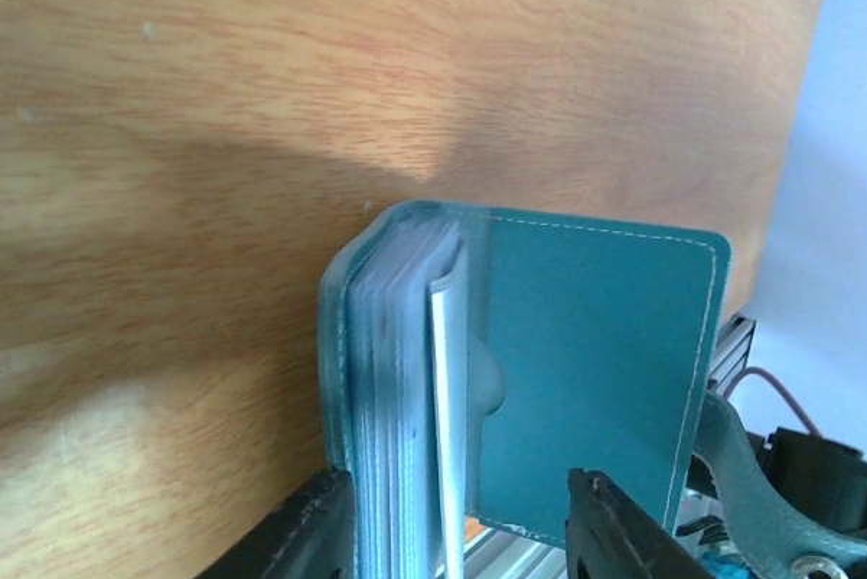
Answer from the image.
Q1. State the lateral offset of the card holder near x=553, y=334 with respect to the gripper tips.
A1. 0.02 m right

Q2. Does the TCP fall short of the card holder after 0.029 m along its heading? True or false?
A2. true

